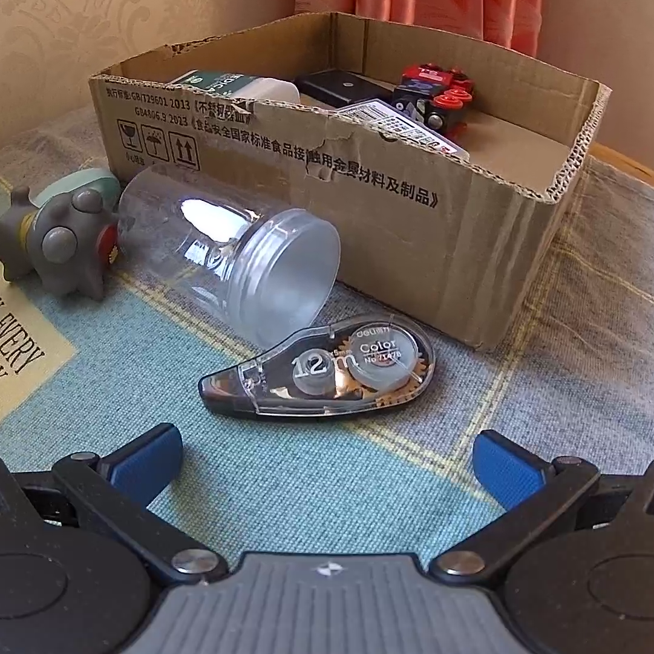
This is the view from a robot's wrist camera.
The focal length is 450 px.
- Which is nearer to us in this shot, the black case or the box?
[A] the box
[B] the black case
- A
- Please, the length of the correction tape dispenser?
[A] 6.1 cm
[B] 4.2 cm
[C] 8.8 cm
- C
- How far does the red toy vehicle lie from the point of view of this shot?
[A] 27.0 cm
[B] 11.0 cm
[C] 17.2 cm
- A
